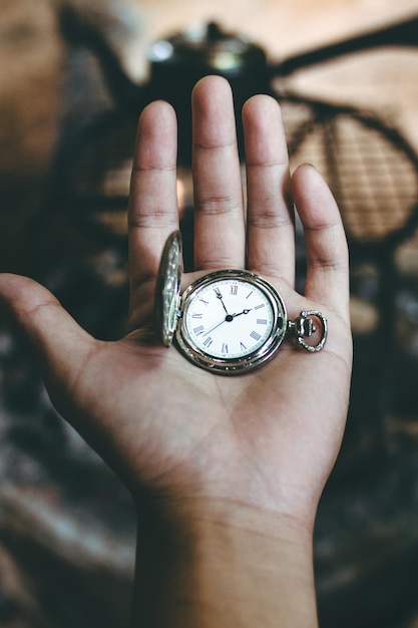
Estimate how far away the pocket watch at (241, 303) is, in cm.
33.5
